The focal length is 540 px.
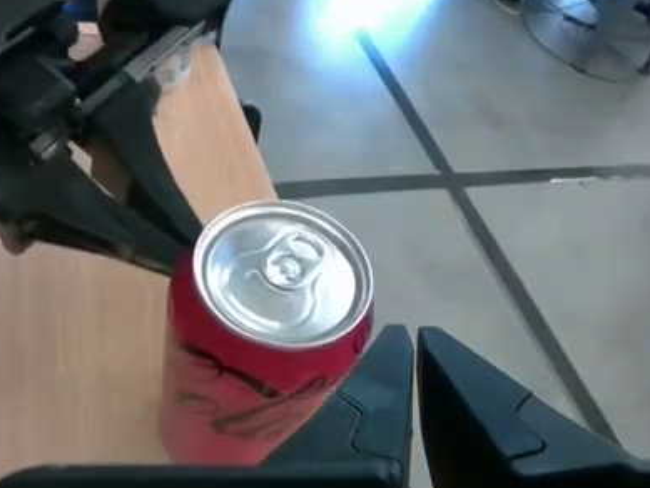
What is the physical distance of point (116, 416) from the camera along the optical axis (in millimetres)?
247

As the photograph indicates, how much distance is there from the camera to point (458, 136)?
2146 millimetres

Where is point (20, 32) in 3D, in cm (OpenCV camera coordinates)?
(-8.7, -6.1, 16.5)

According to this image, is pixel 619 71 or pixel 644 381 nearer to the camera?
pixel 644 381

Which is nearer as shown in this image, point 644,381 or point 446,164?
point 644,381

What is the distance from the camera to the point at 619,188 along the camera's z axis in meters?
2.219

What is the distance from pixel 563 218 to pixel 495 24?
1.385 m

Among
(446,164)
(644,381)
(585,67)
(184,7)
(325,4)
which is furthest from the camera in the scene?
(585,67)

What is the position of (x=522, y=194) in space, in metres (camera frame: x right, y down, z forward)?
(0.754, -0.188, 2.016)

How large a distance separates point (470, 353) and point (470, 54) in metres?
2.754

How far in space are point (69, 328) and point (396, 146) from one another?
182.9cm

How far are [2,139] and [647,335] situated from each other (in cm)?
197.1

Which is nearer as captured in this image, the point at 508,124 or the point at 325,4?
the point at 508,124

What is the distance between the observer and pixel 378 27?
2.519 m

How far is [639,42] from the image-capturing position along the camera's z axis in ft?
9.636

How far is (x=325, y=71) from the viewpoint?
7.180 feet

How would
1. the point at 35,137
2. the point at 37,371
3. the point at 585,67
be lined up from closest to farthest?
the point at 35,137
the point at 37,371
the point at 585,67

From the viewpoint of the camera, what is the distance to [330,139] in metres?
1.939

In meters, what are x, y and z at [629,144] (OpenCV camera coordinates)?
(1.441, -0.472, 2.454)

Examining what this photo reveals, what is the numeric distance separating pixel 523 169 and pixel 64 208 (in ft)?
7.013

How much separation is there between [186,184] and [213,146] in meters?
0.039

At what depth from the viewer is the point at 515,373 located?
150.9 cm

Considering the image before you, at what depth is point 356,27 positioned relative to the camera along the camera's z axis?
247.4cm
